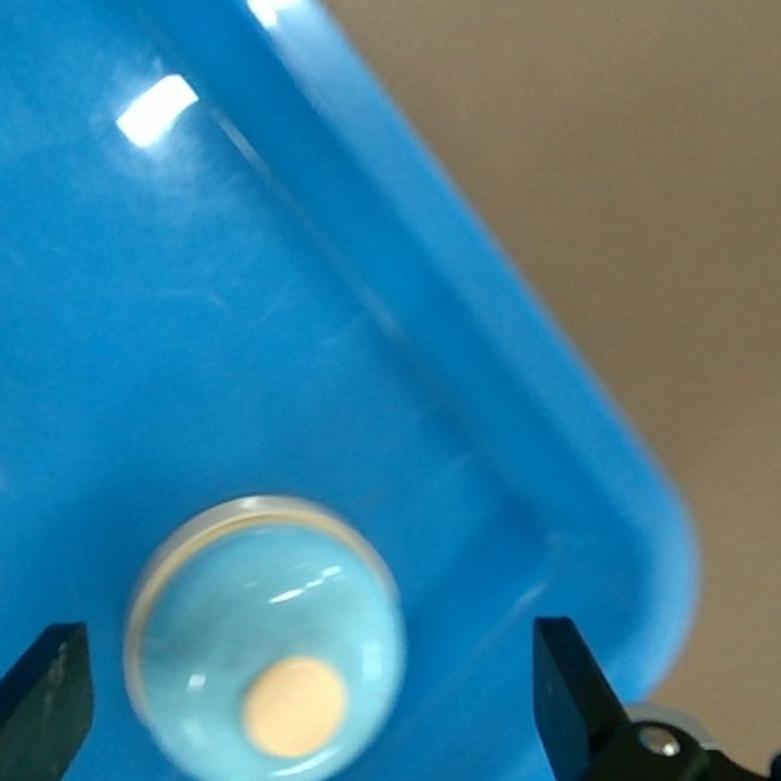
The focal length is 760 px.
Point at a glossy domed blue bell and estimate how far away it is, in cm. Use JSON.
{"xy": [267, 647], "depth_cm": 16.0}
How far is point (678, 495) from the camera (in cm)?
22.6
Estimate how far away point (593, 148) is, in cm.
21.1
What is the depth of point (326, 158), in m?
0.167
